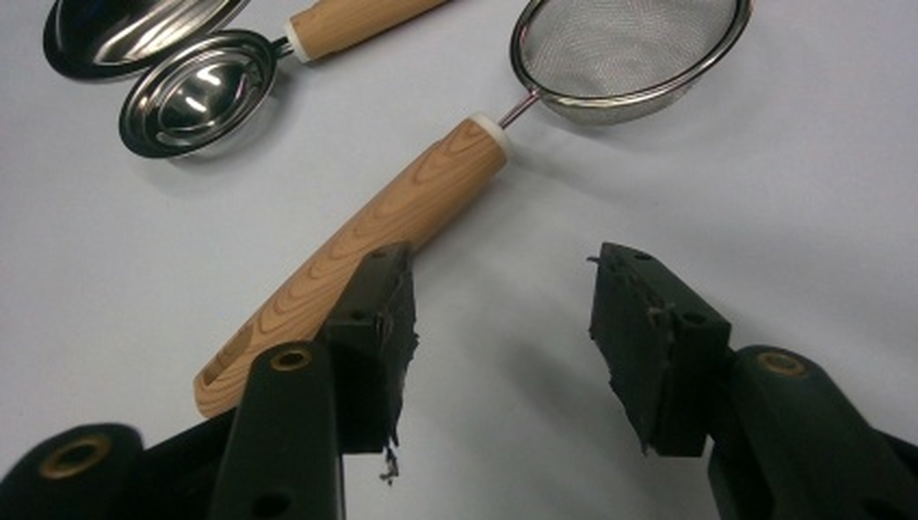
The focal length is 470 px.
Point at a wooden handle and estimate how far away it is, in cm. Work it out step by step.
Location: (440, 180)
Endpoints: (197, 401), (498, 130)
Apparent size = sqrt((498 - 197)**2 + (401 - 130)**2) = 405 px
True size ~ 11.9 cm
Depth = focal length * true size / apparent size = 470 * 11.9 / 405 = 13.8 cm
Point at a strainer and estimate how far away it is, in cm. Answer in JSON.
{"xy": [609, 57], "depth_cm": 17.4}
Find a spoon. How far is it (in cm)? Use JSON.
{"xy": [195, 96], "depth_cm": 20.6}
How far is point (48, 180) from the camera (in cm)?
22.0
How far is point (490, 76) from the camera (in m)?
0.183
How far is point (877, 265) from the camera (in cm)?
12.6
